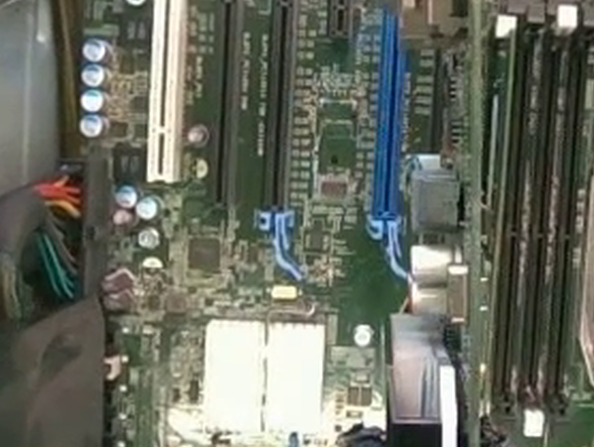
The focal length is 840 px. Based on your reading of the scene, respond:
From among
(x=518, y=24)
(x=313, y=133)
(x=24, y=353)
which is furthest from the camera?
(x=313, y=133)

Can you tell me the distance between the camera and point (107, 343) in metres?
0.325

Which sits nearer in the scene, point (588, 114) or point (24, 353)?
point (24, 353)

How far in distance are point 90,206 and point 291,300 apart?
3.16 inches

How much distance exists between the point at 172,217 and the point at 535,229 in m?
0.136

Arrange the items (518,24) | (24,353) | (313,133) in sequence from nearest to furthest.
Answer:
1. (24,353)
2. (518,24)
3. (313,133)

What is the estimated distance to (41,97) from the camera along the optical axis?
304mm

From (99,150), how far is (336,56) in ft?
0.309

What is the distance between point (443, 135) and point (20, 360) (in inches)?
6.46

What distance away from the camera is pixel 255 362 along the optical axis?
317 millimetres

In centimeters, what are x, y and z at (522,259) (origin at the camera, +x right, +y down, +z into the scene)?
(8.5, 1.4, 31.2)

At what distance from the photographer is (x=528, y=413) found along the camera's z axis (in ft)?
1.002

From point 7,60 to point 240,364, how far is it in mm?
132

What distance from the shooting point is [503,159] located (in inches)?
12.12

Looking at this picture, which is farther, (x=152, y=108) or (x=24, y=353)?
(x=152, y=108)

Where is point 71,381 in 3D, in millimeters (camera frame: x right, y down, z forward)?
(-70, 49, 273)

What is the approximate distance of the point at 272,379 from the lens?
0.318 meters

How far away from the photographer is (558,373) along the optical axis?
31.3cm

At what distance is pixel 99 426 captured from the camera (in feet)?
0.994

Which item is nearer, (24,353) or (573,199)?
(24,353)

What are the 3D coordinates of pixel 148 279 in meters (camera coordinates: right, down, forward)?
(-0.055, 0.021, 0.325)

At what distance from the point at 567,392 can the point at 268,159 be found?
14.4 cm

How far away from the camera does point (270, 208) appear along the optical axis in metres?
0.313
